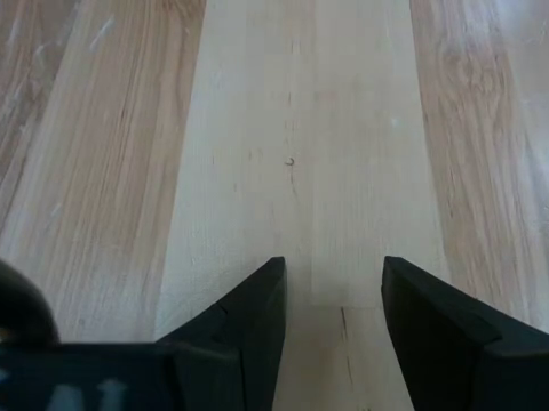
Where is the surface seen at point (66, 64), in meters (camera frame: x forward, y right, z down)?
(0.137, -0.073, -0.050)

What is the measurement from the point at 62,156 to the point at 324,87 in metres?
0.097

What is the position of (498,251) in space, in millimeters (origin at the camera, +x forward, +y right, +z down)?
(130, 82, 17)

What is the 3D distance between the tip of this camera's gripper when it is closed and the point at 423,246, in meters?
0.040

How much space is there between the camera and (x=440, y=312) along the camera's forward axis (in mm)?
67

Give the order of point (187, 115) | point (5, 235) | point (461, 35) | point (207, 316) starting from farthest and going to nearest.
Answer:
point (461, 35)
point (187, 115)
point (5, 235)
point (207, 316)

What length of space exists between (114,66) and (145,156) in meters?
0.038

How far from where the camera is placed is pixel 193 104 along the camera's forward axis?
0.138m

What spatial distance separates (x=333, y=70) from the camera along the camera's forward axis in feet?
0.496

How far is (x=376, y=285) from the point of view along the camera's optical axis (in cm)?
12.2

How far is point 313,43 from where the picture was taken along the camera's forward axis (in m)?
0.155

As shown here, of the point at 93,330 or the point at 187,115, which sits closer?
the point at 93,330

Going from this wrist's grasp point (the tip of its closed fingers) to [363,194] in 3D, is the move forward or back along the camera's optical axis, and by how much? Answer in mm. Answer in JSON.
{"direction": "forward", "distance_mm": 25}

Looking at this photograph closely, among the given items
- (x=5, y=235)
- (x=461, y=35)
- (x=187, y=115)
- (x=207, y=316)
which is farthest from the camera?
(x=461, y=35)

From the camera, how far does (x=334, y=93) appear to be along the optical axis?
0.147 m

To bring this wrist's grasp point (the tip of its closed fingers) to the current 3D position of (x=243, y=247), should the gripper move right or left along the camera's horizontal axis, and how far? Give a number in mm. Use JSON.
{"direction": "left", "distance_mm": 29}

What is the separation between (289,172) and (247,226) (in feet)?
0.082

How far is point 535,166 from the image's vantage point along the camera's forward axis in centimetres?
14.3

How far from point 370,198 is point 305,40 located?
0.073m

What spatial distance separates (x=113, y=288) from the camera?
0.377 feet

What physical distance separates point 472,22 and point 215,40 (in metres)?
0.122

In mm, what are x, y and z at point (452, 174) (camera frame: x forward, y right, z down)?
(140, 70, -12)

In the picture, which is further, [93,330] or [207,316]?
[93,330]

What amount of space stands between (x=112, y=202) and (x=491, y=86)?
160 millimetres

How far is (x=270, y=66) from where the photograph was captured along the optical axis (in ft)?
0.486

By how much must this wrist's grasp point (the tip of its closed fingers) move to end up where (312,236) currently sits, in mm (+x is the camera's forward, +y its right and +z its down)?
(18, -6, -9)
